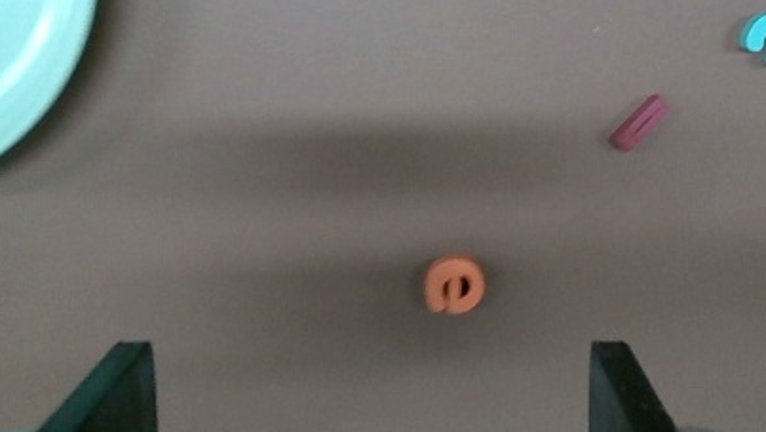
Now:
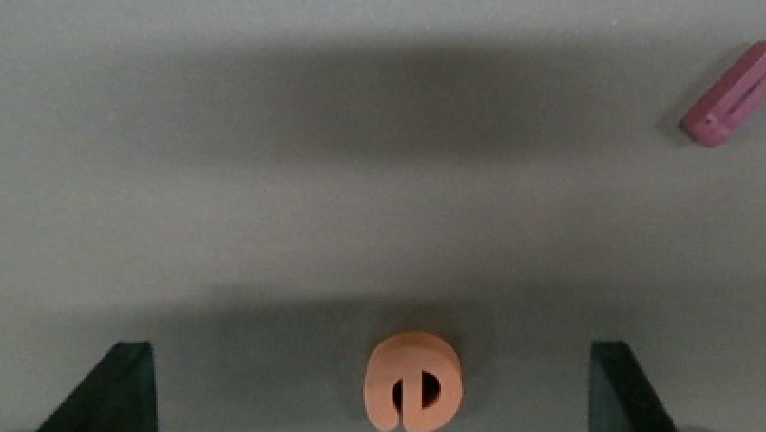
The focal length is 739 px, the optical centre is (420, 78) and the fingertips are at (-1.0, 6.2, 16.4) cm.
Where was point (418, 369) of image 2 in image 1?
[458, 274]
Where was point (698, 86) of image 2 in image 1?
[619, 117]
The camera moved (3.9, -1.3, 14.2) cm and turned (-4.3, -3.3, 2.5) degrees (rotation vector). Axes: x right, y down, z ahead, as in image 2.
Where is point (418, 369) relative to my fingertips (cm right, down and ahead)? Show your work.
Match in image 1: (458, 274)
Lens distortion: small
Corrected for the turn = (458, 274) rotated by (4.3, 3.3, -2.5) degrees = (507, 214)
Shift in y = 214 - 369 = -155 px
Pixels from centre = 214 - 78 = 136 px
Depth = (focal length * move down - pixels from centre * move ahead) / shift = (739 * (-1.3) - 136 * 14.2) / (-155) = (-960.7 - 1931.2) / (-155) = -2891.9 / (-155) = 18.7 cm
Right of the camera = (x - centre x) * depth / focal length = (418 - 420) * 18.7 / 739 = -0.1 cm
Down from the camera = (y - centre y) * depth / focal length = (369 - 78) * 18.7 / 739 = 7.4 cm
From the fingertips = (right, down, depth) - fingertips = (-0.1, 7.4, 18.7) - (-1.0, 6.2, 16.4) = (0.9, 1.2, 2.3) cm
Would closing now pinch that exact spot? no
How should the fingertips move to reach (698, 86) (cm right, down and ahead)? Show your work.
Match in image 1: (619, 117)
Lens distortion: small
Corrected for the turn = (619, 117) rotated by (4.3, 3.3, -2.5) degrees = (666, 52)
Shift in y = 52 - 86 = -34 px
Pixels from centre = 52 - 78 = -26 px
Depth = (focal length * move down - pixels from centre * move ahead) / shift = (739 * (-1.3) - (-26) * 14.2) / (-34) = (-960.7 - (-369.2)) / (-34) = -591.5 / (-34) = 17.4 cm
Right of the camera = (x - centre x) * depth / focal length = (698 - 420) * 17.4 / 739 = 6.5 cm
Down from the camera = (y - centre y) * depth / focal length = (86 - 78) * 17.4 / 739 = 0.2 cm
From the fingertips = (right, down, depth) - fingertips = (6.5, 0.2, 17.4) - (-1.0, 6.2, 16.4) = (7.5, -6.0, 1.0) cm
Would closing now pinch that exact spot? no
